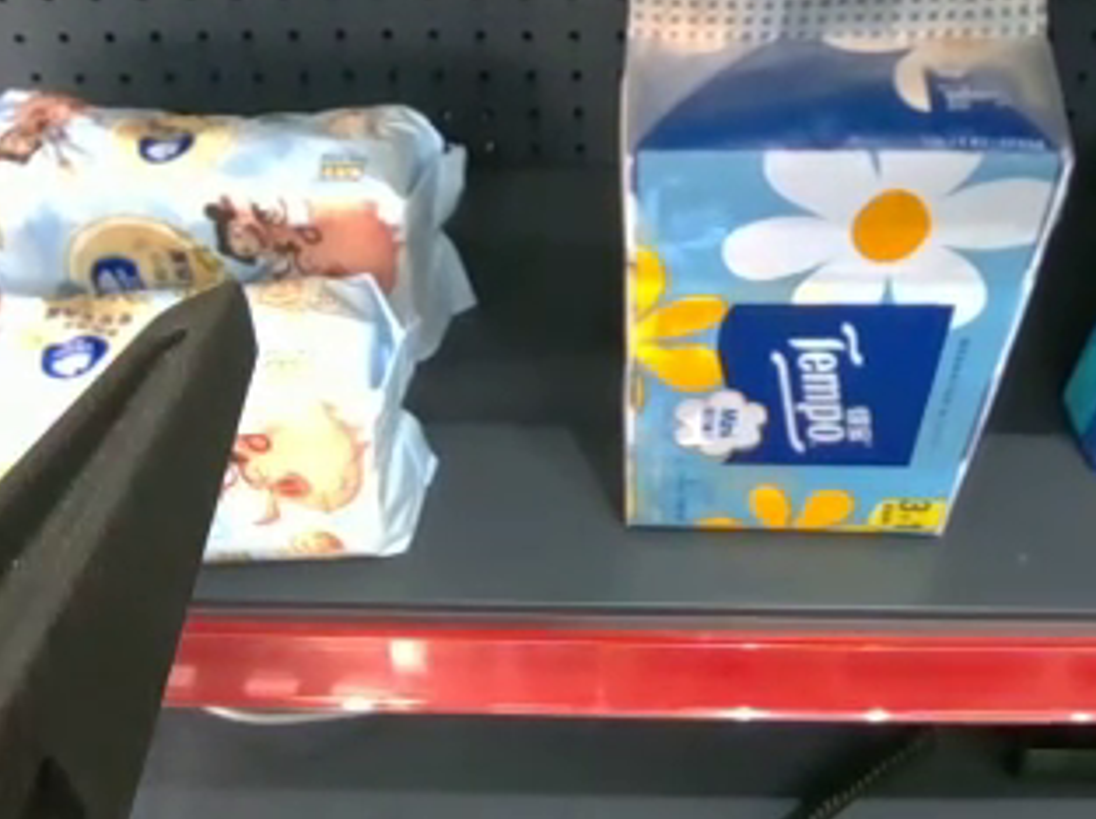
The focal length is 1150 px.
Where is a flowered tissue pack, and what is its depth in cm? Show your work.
Position in the image: (849, 131)
Opposite edges: (628, 194), (1062, 189)
Size in the image = sqrt((1062 - 628)**2 + (194 - 189)**2) = 434 px
True size ~ 13.3 cm
Depth = focal length * true size / size in the image = 1150 * 13.3 / 434 = 35.2 cm
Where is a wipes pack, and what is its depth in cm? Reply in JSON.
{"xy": [117, 201], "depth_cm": 49.7}
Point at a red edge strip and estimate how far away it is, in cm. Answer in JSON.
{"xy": [597, 673], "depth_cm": 46.8}
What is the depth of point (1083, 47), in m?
0.590
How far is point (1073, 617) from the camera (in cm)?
46.5
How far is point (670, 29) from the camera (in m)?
0.367
